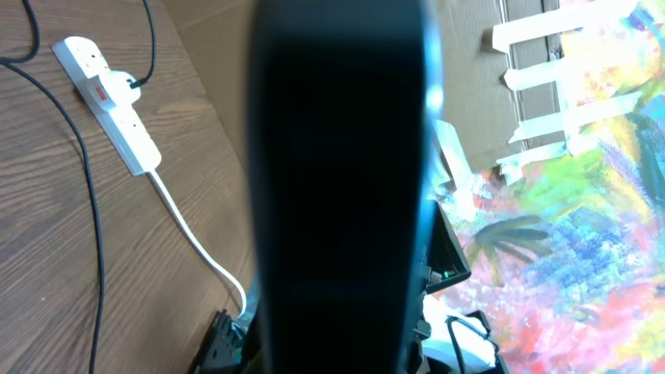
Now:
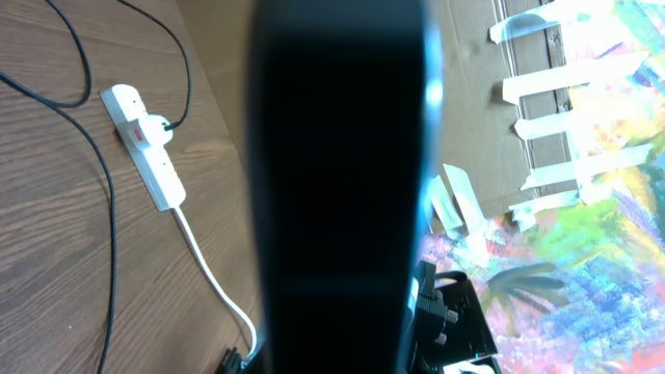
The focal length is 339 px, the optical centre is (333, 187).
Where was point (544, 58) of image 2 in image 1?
[537, 1]
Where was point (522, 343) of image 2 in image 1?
[505, 292]
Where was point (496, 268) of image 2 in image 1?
[482, 222]
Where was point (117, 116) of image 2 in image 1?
[75, 73]
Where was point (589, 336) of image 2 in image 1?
[569, 282]
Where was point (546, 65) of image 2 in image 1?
[538, 9]
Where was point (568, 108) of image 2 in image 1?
[560, 56]
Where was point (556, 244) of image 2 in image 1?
[541, 196]
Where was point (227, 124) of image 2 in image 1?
[202, 82]
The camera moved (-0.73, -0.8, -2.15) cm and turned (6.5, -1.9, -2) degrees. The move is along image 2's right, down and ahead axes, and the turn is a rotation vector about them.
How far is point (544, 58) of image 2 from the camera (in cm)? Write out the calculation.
Match in image 1: (537, 1)
Lens distortion: small
With the camera's turn undone = (537, 1) rotated by (-6.5, 1.9, 2) degrees = (547, 52)
Parallax in y = 52 - 58 = -6 px, too small to triangulate
Estimated depth ≈ 82.0 cm
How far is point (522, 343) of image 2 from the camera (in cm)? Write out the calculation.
Match in image 1: (505, 292)
Lens distortion: small
With the camera's turn undone = (505, 292) rotated by (-6.5, 1.9, 2) degrees = (523, 345)
Parallax in y = 345 - 343 = 2 px, too small to triangulate
Estimated depth ≈ 107.0 cm
